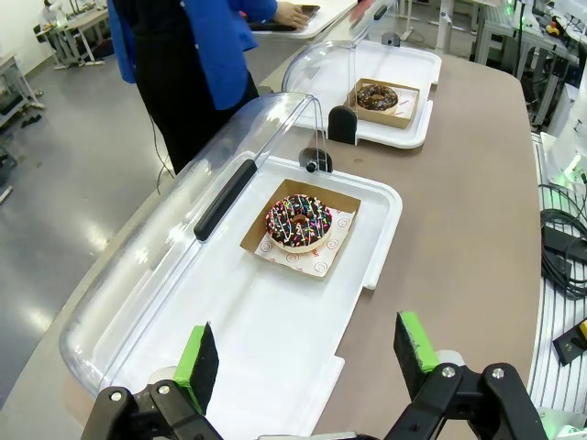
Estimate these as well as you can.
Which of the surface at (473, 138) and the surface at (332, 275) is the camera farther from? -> The surface at (473, 138)
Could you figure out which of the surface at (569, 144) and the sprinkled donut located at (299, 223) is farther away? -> The surface at (569, 144)
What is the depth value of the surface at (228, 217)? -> About 0.527 meters
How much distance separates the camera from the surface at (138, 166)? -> About 2.054 meters
